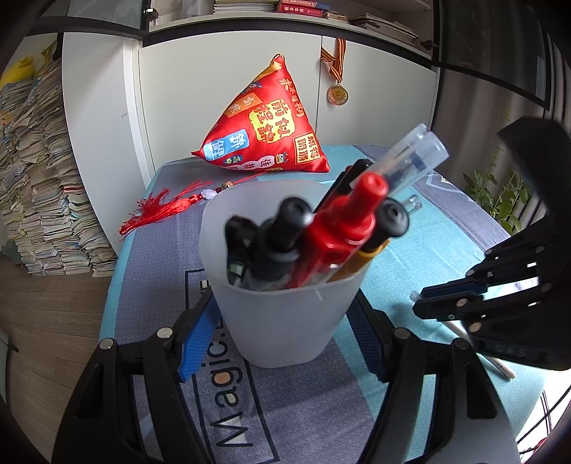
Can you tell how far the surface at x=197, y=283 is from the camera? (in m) About 0.171 meters.
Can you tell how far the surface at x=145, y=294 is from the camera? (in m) About 0.155 meters.
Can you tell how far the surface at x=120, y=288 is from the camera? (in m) About 0.153 meters.
